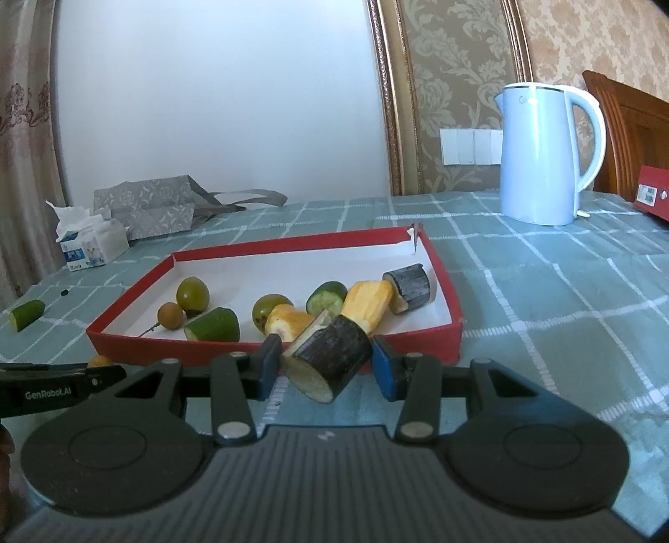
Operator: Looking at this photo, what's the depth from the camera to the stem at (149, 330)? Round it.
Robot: 27 cm
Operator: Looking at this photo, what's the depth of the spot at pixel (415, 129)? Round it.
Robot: 66 cm
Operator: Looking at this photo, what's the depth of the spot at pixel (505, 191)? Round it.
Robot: 46 cm
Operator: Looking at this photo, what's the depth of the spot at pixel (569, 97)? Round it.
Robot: 32 cm
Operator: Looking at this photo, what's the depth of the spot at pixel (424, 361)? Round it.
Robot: 9 cm
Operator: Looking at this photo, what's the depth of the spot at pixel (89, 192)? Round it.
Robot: 93 cm
